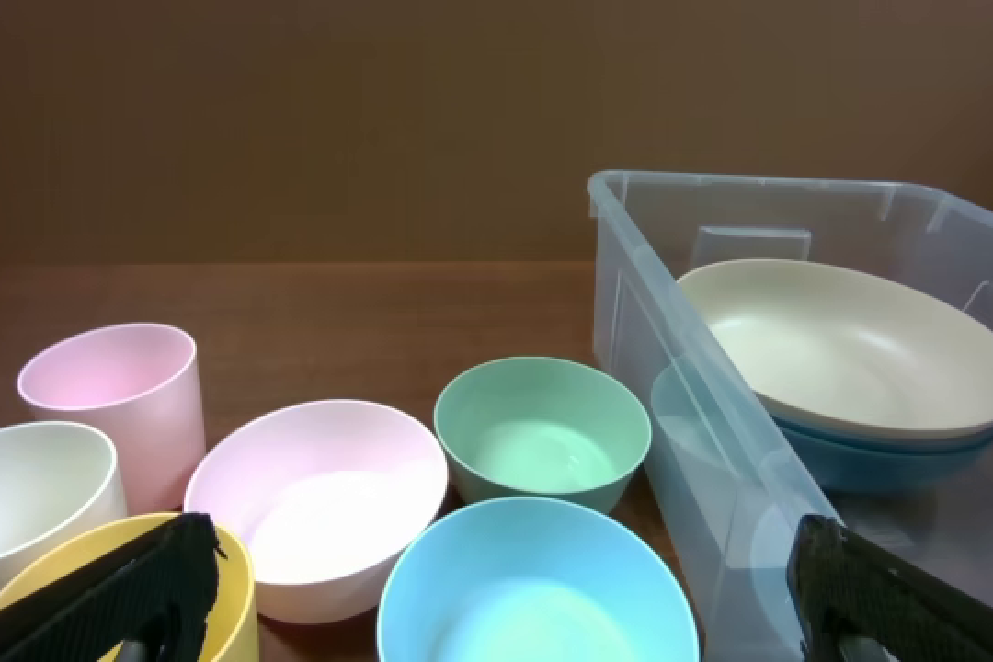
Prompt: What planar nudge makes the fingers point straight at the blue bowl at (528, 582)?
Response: Right by 10 mm, then down by 155 mm

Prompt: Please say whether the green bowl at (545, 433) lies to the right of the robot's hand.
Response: Yes

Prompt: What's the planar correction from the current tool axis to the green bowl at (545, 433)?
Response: Right by 24 mm, then down by 154 mm

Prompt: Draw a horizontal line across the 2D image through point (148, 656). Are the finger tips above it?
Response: Yes

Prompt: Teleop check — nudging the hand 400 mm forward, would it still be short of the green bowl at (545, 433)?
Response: No

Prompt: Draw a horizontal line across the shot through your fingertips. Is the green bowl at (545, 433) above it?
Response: Yes

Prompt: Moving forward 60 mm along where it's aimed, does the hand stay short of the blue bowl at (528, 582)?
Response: Yes

